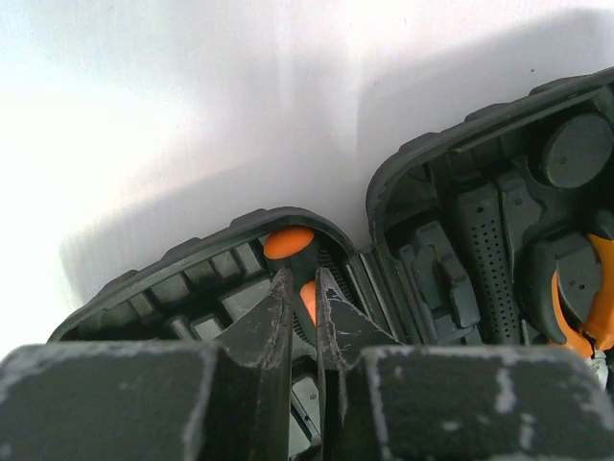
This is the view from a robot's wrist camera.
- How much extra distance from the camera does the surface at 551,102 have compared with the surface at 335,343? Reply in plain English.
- I'd say 7.4 centimetres.
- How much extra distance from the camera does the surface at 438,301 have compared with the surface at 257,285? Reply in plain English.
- I'd say 2.5 centimetres.
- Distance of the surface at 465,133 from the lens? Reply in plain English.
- Depth: 15.0 centimetres.
